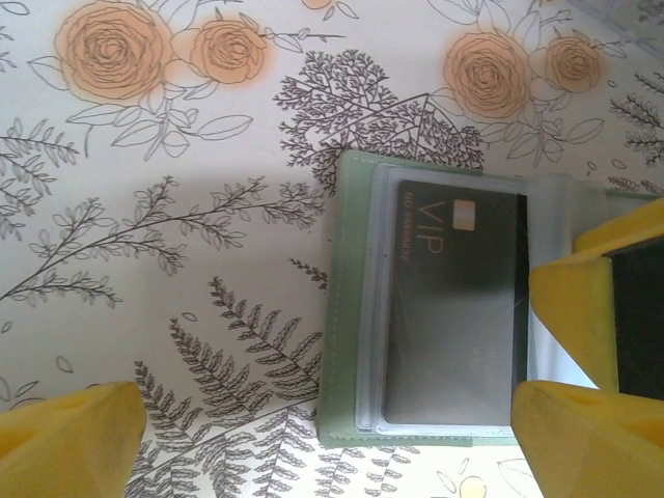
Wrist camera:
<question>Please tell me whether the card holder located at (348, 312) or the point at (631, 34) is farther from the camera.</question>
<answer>The point at (631, 34).</answer>
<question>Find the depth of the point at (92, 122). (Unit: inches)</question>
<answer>Approximately 5.6 in.</answer>
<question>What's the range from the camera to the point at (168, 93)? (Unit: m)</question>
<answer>The depth is 0.149 m.</answer>
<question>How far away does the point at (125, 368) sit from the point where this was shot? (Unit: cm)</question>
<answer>The camera is 13.6 cm from the point at (125, 368).</answer>
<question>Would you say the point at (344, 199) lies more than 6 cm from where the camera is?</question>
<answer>Yes.</answer>
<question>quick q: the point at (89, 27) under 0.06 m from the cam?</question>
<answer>No.</answer>
